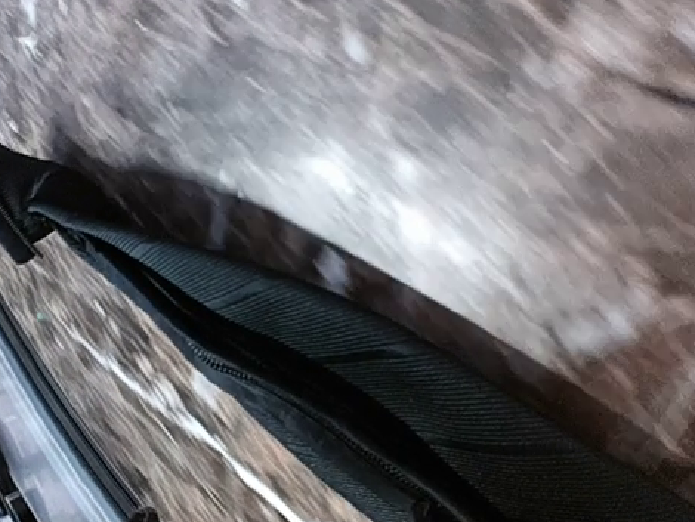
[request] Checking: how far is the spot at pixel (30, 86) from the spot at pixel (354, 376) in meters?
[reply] 0.167 m
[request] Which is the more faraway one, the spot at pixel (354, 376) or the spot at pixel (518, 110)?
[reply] The spot at pixel (354, 376)
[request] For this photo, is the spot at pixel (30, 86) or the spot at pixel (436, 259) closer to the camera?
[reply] The spot at pixel (436, 259)
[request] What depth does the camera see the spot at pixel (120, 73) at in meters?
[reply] 0.118 m
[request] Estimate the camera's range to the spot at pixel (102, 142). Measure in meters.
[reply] 0.134 m
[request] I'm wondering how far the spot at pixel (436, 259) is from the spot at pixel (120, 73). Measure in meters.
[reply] 0.097 m
